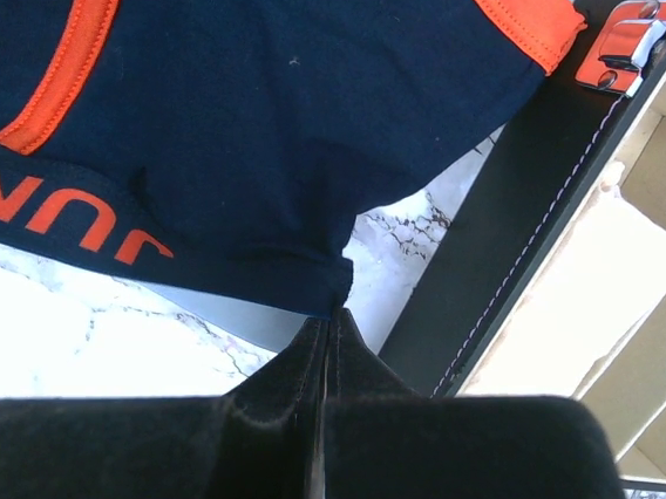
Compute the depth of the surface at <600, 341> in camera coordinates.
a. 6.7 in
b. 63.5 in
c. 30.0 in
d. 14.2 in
a
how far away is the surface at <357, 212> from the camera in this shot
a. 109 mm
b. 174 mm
b
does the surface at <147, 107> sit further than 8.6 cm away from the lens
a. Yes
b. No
a
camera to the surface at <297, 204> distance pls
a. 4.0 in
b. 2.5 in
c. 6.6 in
c
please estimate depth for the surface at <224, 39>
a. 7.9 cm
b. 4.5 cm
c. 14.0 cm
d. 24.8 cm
c
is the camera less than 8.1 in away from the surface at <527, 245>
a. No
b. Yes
b
